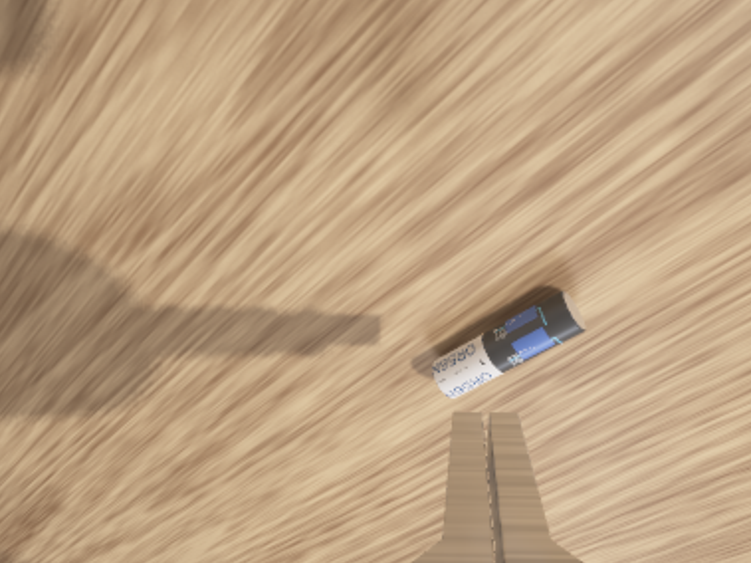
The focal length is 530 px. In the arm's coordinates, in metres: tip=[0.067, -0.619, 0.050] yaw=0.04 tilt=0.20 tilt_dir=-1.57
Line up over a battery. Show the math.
Battery: pixel (508, 345)
Spot straight below the gripper: (478, 303)
Offset right in the image ≈ 0.009 m
Offset up in the image ≈ -0.006 m
Image right, in the arm's axes = (cos(yaw), sin(yaw)) = (cos(0.04), sin(0.04)) = (0.999, 0.040)
Image up, in the arm's axes = (-sin(yaw), cos(yaw)) = (-0.040, 0.999)
Move = offset right × image right + offset up × image up = 0.009 × (0.999, 0.040) + (-0.006) × (-0.040, 0.999) = (0.009, -0.006) m
Goal = tip + move = (0.067, -0.619) + (0.009, -0.006) = (0.076, -0.625) m
Distance to move = √(0.009² + (-0.006)²) = 0.011 m
Already lined up (within 0.02 m)? 0.011 < 0.02, so yes
